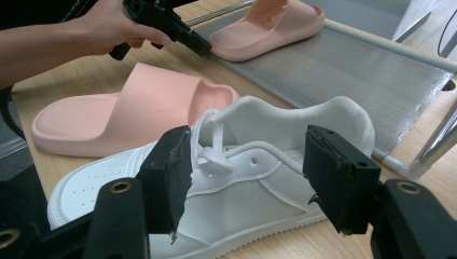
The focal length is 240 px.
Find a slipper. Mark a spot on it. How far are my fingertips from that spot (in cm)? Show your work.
Where the fingertips would meet: pixel (246, 142), depth ≈ 11.2 cm
Slipper: pixel (96, 125), depth ≈ 27.4 cm
Forward = object depth - fingertip depth = 27.4 - 11.2 = 16.2 cm
Right of the fingertips ≈ -16.4 cm
Down from the fingertips ≈ -1.1 cm
Straight-line distance = √(forward² + right² + down²) = √(16.2² + (-16.4)² + (-1.1)²) = 23.1 cm
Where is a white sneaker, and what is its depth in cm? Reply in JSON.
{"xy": [251, 191], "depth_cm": 16.1}
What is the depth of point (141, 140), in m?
0.254
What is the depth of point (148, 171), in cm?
7.0
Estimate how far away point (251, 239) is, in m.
0.200
